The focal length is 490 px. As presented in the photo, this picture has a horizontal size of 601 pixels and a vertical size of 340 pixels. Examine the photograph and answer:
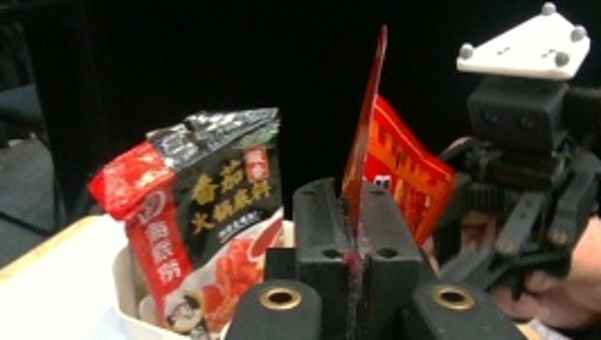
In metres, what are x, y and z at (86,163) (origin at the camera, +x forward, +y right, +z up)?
(1.501, -0.661, 0.020)

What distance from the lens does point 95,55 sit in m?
1.323

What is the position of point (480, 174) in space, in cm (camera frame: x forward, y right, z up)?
(26.1, 9.5, -0.3)

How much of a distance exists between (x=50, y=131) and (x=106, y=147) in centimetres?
16.8

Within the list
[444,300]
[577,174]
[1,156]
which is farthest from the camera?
[1,156]

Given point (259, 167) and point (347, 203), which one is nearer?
point (347, 203)

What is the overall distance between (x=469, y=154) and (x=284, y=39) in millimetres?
928

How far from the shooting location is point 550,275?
218 millimetres

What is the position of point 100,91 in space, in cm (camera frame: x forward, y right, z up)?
(135.4, -55.3, 21.6)

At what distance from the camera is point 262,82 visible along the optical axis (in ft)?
3.929

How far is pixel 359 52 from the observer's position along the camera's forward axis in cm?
108.8

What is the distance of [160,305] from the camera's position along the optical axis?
385 millimetres

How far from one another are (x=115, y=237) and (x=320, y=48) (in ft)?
2.247

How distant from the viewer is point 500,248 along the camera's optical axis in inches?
7.96

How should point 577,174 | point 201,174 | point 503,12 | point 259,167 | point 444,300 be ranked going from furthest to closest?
point 503,12 → point 259,167 → point 201,174 → point 577,174 → point 444,300

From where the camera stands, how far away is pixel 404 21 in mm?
1037

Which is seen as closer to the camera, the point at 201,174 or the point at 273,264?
the point at 273,264

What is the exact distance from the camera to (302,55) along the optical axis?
1.140 meters

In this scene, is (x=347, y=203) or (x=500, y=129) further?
(x=500, y=129)

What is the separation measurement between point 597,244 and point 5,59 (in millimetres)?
2527

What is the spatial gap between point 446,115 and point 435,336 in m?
1.038

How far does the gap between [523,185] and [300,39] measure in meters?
0.941

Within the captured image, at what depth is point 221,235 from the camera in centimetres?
39.7
